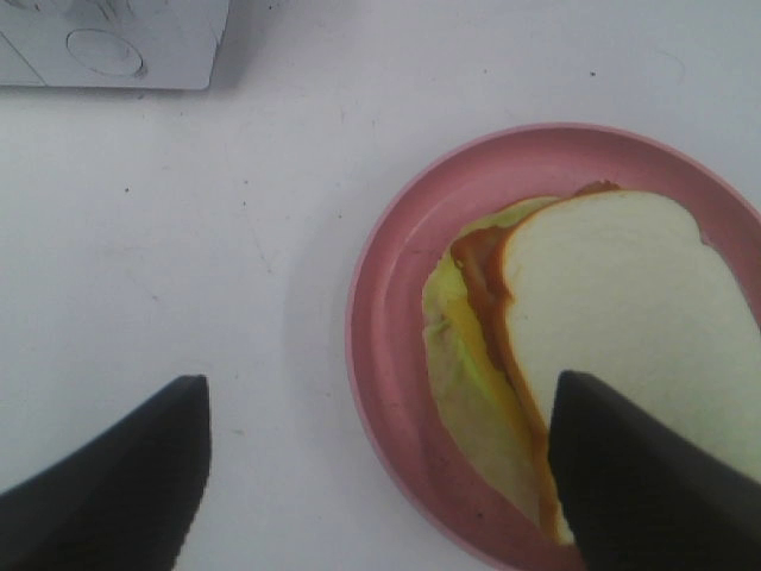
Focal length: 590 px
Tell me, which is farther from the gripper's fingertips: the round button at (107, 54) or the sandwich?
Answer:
The round button.
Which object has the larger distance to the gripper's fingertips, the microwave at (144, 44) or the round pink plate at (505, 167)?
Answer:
The microwave.
